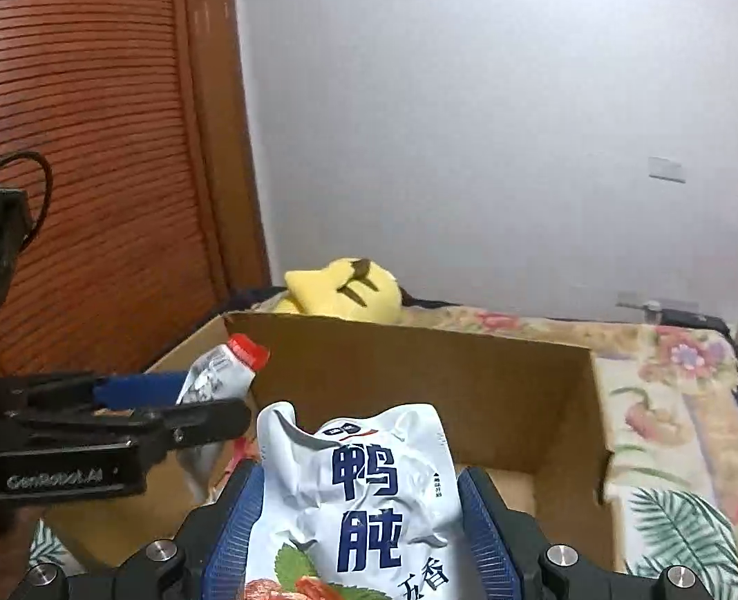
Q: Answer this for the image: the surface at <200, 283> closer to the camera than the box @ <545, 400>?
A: nope
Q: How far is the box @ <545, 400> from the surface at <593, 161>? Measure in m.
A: roughly 1.67m
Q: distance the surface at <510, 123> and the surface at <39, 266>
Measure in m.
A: roughly 1.73m
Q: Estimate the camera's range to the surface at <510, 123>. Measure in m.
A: roughly 1.65m
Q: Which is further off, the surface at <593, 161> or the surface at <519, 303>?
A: the surface at <519, 303>
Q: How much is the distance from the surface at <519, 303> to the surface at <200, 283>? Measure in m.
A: roughly 1.46m
